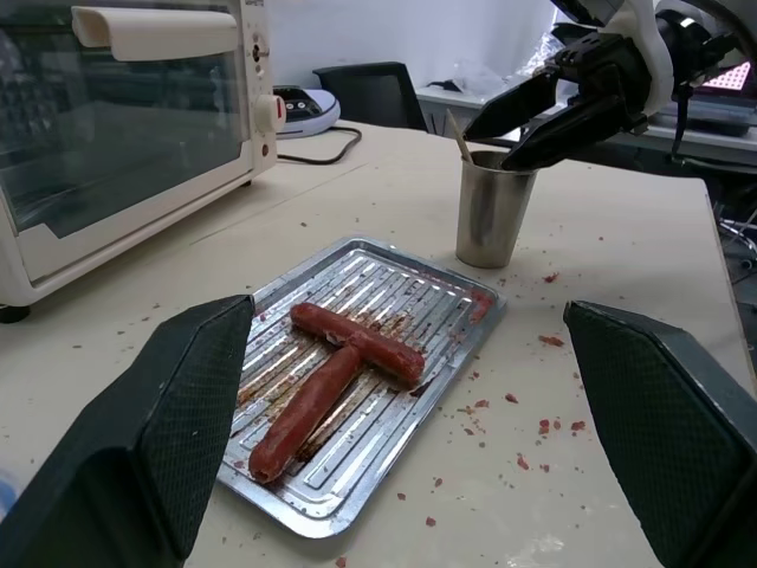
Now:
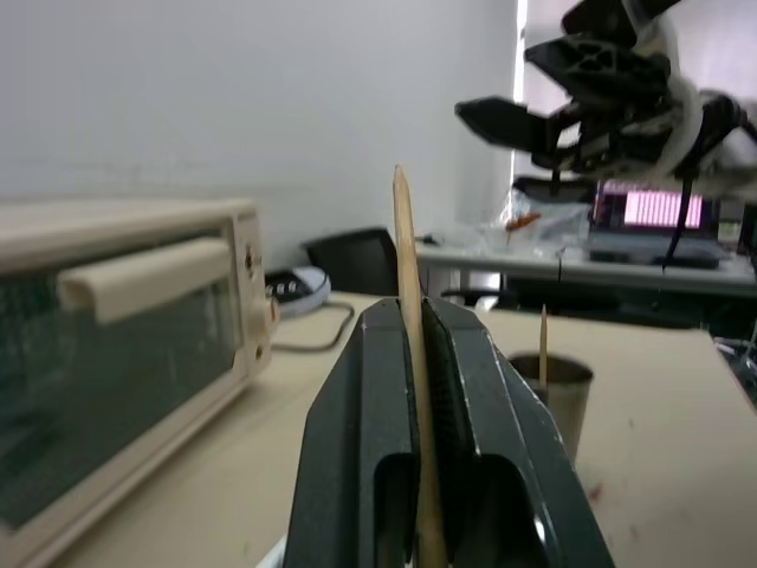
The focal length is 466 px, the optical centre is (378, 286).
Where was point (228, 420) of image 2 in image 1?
[236, 206]
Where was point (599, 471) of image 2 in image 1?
[559, 267]
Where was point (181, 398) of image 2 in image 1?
[192, 172]
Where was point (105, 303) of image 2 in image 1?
[118, 41]
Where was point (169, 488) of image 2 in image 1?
[184, 246]
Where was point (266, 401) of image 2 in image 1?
[272, 196]
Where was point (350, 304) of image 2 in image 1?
[358, 130]
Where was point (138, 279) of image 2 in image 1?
[149, 29]
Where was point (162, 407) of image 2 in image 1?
[175, 175]
